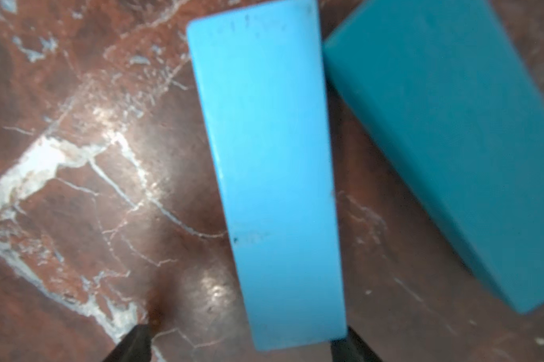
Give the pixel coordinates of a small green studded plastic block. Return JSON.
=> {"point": null}
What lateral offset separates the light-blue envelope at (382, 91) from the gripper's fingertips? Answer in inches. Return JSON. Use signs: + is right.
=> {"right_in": null}
